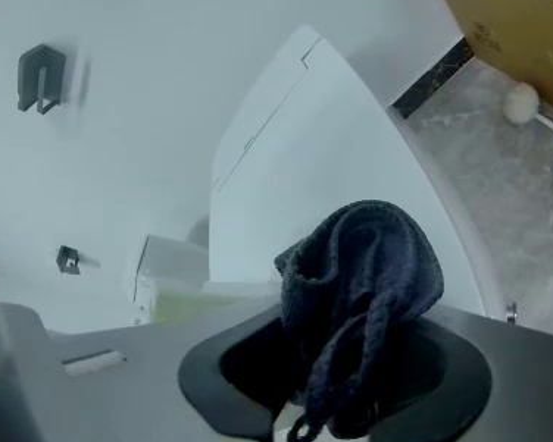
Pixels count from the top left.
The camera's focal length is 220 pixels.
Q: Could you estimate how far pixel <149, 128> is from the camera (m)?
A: Roughly 0.653 m.
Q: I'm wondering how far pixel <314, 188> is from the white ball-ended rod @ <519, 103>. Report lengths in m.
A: Roughly 0.570 m.
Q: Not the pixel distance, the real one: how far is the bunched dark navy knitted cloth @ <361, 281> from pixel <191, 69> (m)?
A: Roughly 0.653 m.
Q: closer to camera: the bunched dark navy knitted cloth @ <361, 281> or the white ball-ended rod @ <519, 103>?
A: The bunched dark navy knitted cloth.
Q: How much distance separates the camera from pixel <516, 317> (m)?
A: Roughly 0.294 m.
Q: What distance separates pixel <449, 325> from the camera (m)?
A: Roughly 0.061 m.
